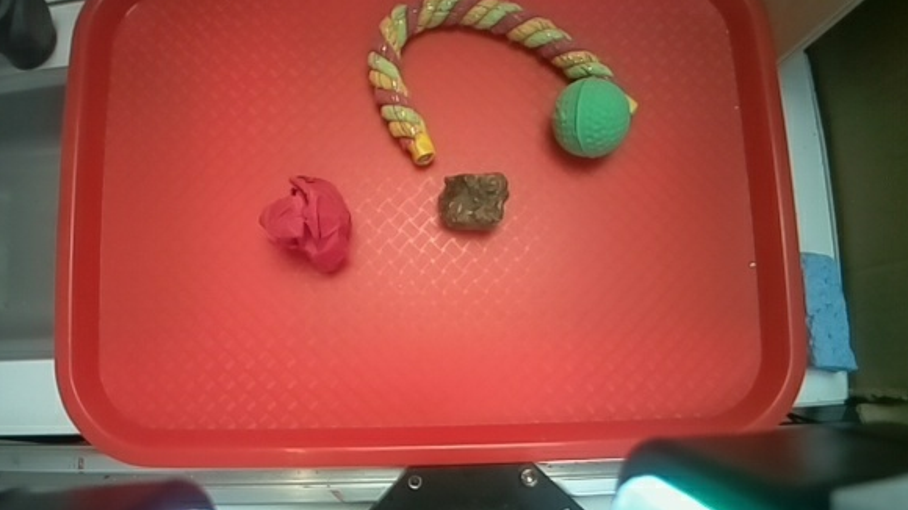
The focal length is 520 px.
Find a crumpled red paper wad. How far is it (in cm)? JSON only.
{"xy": [307, 224], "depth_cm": 25.6}
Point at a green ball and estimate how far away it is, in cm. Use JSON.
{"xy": [589, 116], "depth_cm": 26.3}
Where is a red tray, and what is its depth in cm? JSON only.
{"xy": [426, 421], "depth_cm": 28.2}
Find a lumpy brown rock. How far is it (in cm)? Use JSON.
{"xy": [472, 202], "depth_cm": 27.2}
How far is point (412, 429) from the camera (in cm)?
28.0
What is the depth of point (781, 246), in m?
0.279
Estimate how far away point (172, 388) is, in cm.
28.0
